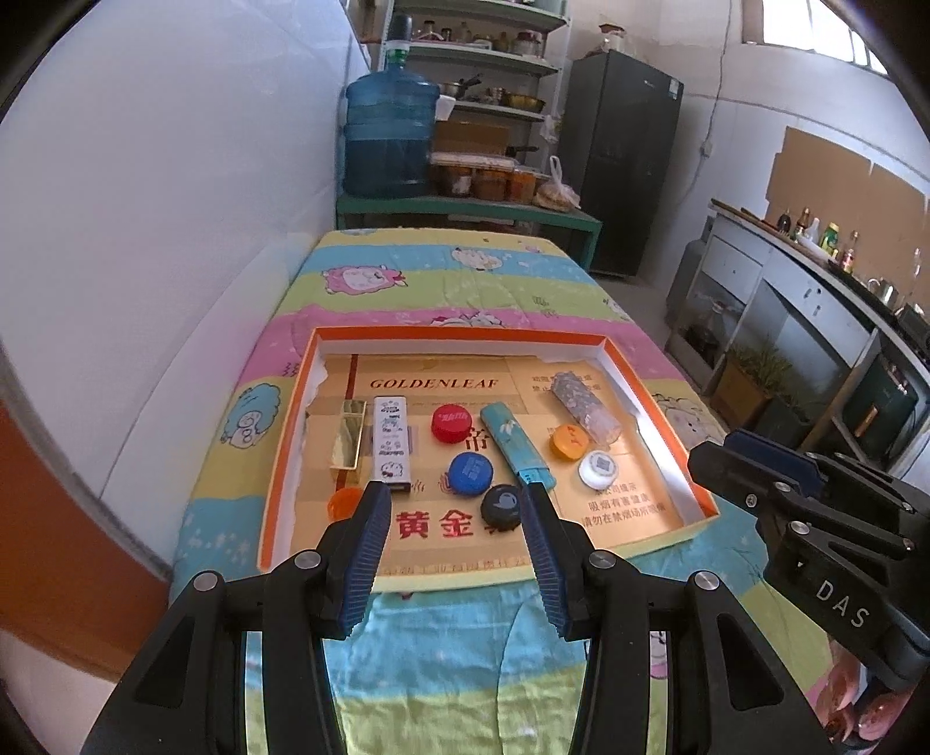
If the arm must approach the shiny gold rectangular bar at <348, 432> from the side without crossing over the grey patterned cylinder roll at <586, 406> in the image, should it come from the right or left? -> left
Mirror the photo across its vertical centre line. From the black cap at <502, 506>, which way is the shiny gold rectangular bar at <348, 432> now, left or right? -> right
